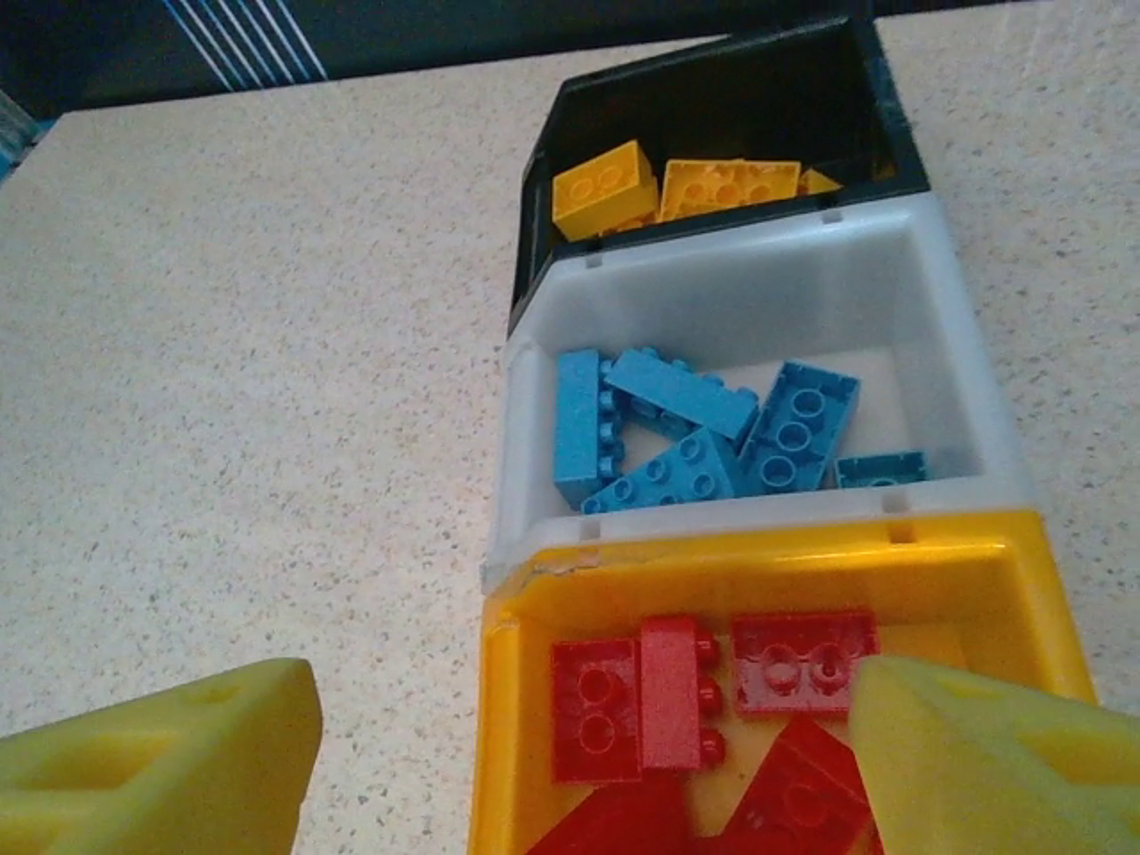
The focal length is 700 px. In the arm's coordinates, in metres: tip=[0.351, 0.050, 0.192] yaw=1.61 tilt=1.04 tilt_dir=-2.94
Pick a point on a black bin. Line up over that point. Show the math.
Black bin: at (713, 81)
Spot straight below the gripper: (722, 799)
Offset right in the image ~ 0.040 m
Offset up in the image ~ 0.296 m
Image right, in the arm's axes = (cos(yaw), sin(yaw)) = (cos(1.61), sin(1.61)) = (-0.039, 0.999)
Image up, in the arm's axes = (-sin(yaw), cos(yaw)) = (-0.999, -0.039)
Move = offset right * image right + offset up * image up = 0.040 * (-0.039, 0.999) + 0.296 * (-0.999, -0.039) = (-0.297, 0.028) m
New position = tip + move = (0.351, 0.050) + (-0.297, 0.028) = (0.054, 0.078) m
Distance to move = sqrt((-0.297)**2 + 0.028**2) = 0.298 m
Lined up before moving (within 0.02 m)? 0.298 >= 0.02, so no
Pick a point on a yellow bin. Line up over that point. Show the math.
Yellow bin: at (765, 542)
Spot straight below the gripper: (722, 799)
Offset right in the image ~ 0.027 m
Offset up in the image ~ 0.060 m
Image right, in the arm's axes = (cos(yaw), sin(yaw)) = (cos(1.61), sin(1.61)) = (-0.039, 0.999)
Image up, in the arm's axes = (-sin(yaw), cos(yaw)) = (-0.999, -0.039)
Move = offset right * image right + offset up * image up = 0.027 * (-0.039, 0.999) + 0.060 * (-0.999, -0.039) = (-0.061, 0.025) m
New position = tip + move = (0.351, 0.050) + (-0.061, 0.025) = (0.290, 0.075) m
Distance to move = sqrt((-0.061)**2 + 0.025**2) = 0.066 m
Lined up before moving (within 0.02 m)? 0.066 >= 0.02, so no
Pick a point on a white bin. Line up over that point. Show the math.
White bin: at (936, 321)
Spot straight below the gripper: (722, 799)
Offset right in the image ~ 0.092 m
Offset up in the image ~ 0.128 m
Image right, in the arm's axes = (cos(yaw), sin(yaw)) = (cos(1.61), sin(1.61)) = (-0.039, 0.999)
Image up, in the arm's axes = (-sin(yaw), cos(yaw)) = (-0.999, -0.039)
Move = offset right * image right + offset up * image up = 0.092 * (-0.039, 0.999) + 0.128 * (-0.999, -0.039) = (-0.131, 0.087) m
New position = tip + move = (0.351, 0.050) + (-0.131, 0.087) = (0.220, 0.137) m
Distance to move = sqrt((-0.131)**2 + 0.087**2) = 0.157 m
Lined up before moving (within 0.02 m)? 0.157 >= 0.02, so no
